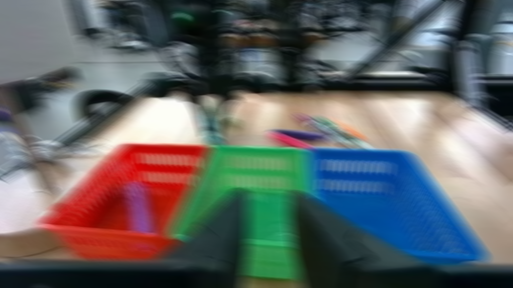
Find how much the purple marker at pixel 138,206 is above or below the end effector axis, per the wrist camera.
down by 104 millimetres
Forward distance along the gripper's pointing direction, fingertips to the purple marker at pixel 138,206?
176 millimetres
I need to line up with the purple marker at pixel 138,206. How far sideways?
left by 130 millimetres
